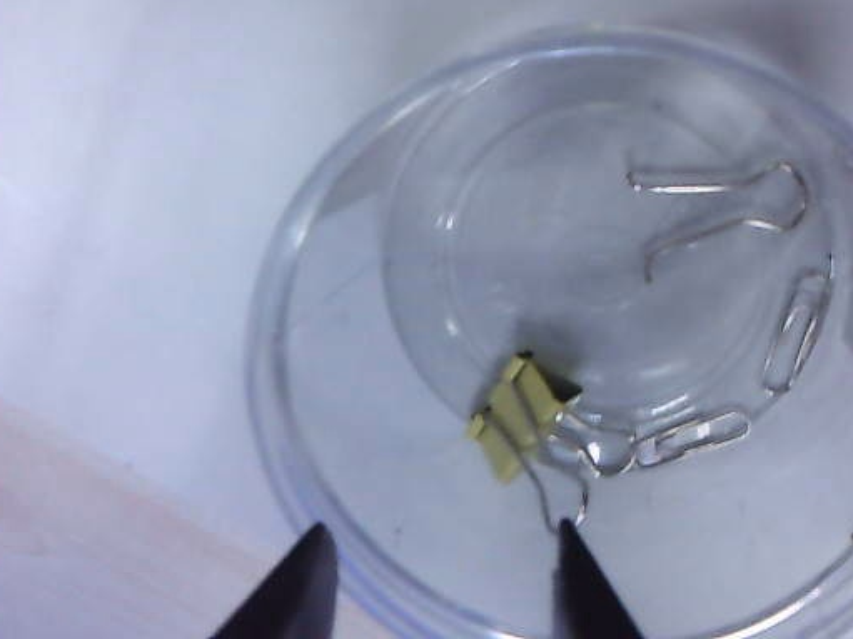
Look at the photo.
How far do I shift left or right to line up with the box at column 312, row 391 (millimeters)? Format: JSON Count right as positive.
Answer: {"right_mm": -43}
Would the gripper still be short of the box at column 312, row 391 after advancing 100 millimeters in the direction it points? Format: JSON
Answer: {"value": false}
